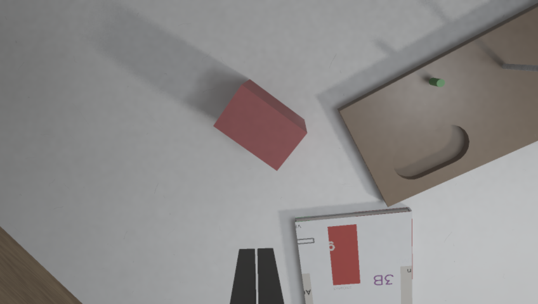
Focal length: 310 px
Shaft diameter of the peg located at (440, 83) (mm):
7
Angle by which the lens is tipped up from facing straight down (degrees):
18
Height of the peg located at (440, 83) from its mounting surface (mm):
17
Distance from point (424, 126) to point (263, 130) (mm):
160
